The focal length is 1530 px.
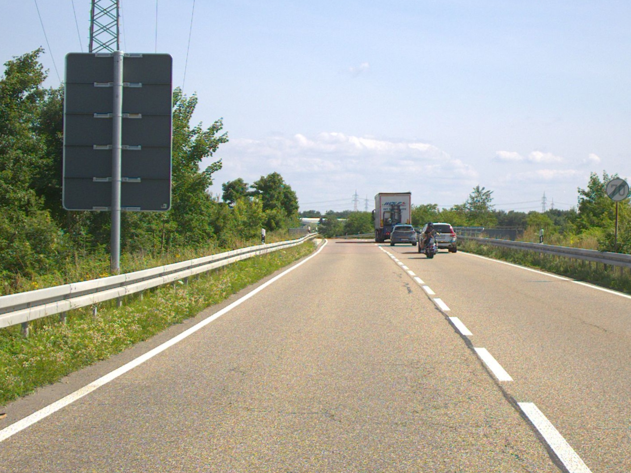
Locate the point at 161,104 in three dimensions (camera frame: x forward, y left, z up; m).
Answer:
(32.03, 3.22, 2.75)

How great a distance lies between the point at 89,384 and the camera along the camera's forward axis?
14.3 metres

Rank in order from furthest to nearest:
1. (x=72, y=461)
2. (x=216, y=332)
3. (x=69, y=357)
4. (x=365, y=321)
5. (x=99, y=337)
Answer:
(x=365, y=321) > (x=216, y=332) > (x=99, y=337) > (x=69, y=357) > (x=72, y=461)

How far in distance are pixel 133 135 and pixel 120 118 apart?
48cm

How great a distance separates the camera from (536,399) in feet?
43.7

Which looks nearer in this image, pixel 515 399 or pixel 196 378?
pixel 515 399

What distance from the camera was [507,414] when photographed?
40.4ft

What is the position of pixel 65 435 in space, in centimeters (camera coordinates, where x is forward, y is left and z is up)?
(1081, 176, -139)

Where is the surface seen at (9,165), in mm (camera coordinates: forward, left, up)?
(39870, 7935, 1839)

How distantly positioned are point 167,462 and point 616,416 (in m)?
4.14

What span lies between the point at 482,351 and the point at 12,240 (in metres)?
26.2

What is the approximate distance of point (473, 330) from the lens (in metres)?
21.6

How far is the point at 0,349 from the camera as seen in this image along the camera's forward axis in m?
13.9

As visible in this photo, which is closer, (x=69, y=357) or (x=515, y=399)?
(x=515, y=399)

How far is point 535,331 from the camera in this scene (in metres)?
21.5

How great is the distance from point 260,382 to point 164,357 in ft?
9.09

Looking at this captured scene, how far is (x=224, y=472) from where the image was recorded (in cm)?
924

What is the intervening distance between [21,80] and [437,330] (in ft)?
69.7

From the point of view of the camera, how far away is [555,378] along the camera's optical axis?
15134 mm

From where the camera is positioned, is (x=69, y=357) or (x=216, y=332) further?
(x=216, y=332)

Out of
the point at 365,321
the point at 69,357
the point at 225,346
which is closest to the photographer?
the point at 69,357

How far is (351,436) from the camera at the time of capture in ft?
35.5

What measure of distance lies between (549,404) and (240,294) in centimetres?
1769
